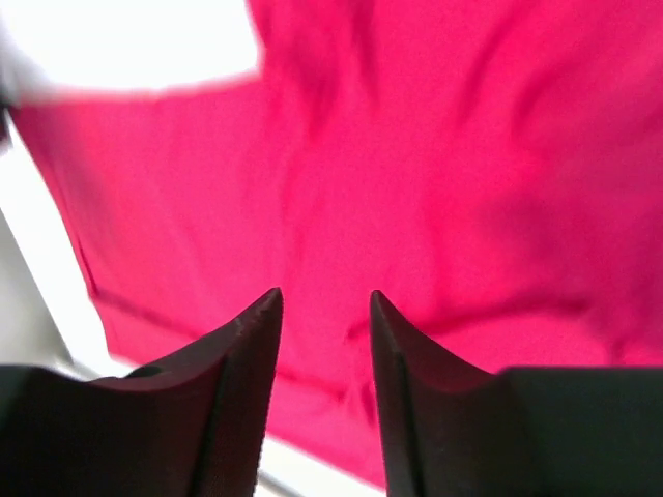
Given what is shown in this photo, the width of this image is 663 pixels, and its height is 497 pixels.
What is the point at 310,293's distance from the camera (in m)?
0.29

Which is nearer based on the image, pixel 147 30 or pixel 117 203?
pixel 147 30

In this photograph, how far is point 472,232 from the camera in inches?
8.11

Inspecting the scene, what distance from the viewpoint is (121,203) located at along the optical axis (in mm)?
383

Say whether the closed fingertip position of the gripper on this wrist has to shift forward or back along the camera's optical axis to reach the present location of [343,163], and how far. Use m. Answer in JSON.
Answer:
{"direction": "forward", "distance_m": 0.082}

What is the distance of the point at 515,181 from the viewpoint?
18.5cm

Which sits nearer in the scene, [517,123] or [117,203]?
[517,123]

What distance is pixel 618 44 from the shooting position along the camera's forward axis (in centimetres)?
14.7

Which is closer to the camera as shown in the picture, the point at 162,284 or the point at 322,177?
the point at 322,177

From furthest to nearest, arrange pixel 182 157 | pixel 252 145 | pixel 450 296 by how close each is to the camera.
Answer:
1. pixel 182 157
2. pixel 252 145
3. pixel 450 296

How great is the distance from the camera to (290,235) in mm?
276

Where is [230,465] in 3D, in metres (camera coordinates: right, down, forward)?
(-0.025, 0.049, 0.090)

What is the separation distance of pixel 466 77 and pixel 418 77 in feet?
0.07

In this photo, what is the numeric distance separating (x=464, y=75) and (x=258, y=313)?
13.7cm

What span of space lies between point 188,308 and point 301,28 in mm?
282

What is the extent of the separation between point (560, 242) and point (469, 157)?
0.06m

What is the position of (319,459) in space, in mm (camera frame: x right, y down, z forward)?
(-19, 196, 371)

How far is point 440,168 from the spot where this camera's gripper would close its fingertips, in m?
0.10

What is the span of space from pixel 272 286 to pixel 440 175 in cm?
16.1

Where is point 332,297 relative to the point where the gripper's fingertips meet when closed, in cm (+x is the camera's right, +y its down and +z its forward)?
(0.0, 1.7, 13.0)

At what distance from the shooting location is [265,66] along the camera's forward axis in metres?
0.23

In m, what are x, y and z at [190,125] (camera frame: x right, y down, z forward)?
(-0.107, -0.085, 0.288)

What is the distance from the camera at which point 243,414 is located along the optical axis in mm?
100

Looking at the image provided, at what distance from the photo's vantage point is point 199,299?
1.231 ft

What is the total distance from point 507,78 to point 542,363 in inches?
5.71

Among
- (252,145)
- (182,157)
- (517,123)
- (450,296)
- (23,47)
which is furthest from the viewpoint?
(23,47)

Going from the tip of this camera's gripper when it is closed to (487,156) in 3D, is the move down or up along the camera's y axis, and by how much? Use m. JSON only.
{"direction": "up", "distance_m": 0.060}
